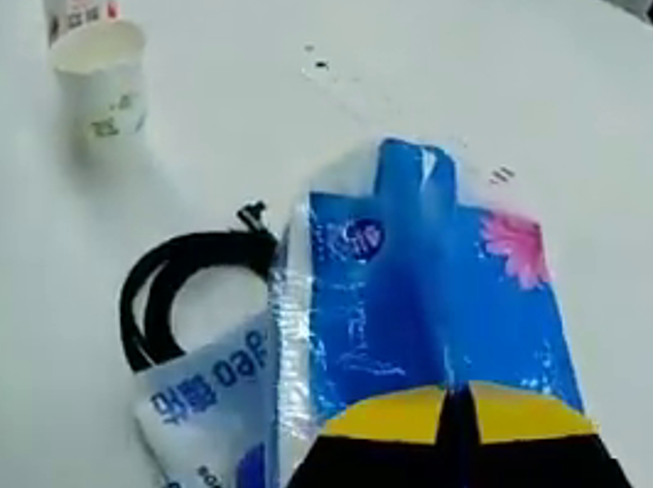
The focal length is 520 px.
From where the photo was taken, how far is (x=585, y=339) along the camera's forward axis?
0.962ft

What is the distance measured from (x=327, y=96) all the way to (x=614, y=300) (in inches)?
11.30

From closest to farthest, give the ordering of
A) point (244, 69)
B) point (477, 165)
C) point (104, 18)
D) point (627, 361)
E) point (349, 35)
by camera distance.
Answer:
point (627, 361)
point (104, 18)
point (477, 165)
point (244, 69)
point (349, 35)

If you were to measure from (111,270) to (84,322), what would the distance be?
3.9 centimetres

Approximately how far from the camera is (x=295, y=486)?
0.276 feet

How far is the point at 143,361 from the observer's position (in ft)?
0.86

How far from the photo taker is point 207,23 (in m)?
0.52

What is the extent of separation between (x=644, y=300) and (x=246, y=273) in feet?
0.88

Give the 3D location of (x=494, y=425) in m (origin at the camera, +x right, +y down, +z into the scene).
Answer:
(0.032, 0.038, 0.097)

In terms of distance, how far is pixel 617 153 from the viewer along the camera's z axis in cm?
43.3

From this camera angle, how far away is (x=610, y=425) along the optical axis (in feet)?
0.83

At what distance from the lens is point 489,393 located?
4.36 inches

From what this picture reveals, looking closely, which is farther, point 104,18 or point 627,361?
point 104,18

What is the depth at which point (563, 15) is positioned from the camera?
2.182ft

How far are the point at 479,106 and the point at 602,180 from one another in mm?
134

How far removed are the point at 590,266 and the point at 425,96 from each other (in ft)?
0.72

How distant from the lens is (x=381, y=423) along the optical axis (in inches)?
4.07

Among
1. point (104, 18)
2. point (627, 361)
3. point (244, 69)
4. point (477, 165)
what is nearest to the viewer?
point (627, 361)

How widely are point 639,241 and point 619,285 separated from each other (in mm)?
58

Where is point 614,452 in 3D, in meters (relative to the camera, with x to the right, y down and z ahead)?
(0.150, 0.124, 0.242)

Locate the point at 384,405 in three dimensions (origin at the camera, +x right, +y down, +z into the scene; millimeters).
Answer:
(11, 36, 111)

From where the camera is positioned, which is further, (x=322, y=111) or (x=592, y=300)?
(x=322, y=111)

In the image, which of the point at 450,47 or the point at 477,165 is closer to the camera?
the point at 477,165
